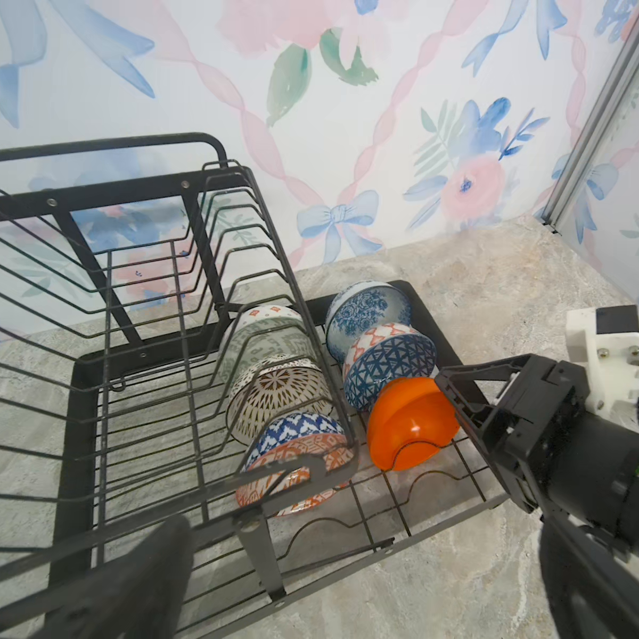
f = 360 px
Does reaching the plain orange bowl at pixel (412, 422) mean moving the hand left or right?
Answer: Right.
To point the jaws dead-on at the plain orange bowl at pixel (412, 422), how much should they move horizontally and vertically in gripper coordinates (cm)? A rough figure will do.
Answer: 5 cm to the right; 17 cm down.
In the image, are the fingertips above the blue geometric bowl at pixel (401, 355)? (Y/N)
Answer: N.
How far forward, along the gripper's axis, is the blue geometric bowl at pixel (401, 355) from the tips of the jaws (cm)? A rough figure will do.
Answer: 27 cm.
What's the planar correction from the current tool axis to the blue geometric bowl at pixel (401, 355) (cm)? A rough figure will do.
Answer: 4 cm to the right; 11 cm down.
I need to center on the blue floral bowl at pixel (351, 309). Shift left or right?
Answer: Left.
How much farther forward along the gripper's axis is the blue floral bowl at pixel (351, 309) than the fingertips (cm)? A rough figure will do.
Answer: 34 cm.
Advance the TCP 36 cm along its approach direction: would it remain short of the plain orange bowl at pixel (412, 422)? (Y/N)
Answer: N.
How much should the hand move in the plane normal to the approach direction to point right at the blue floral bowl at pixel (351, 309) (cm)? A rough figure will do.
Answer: 1 cm to the left; 9 cm down.
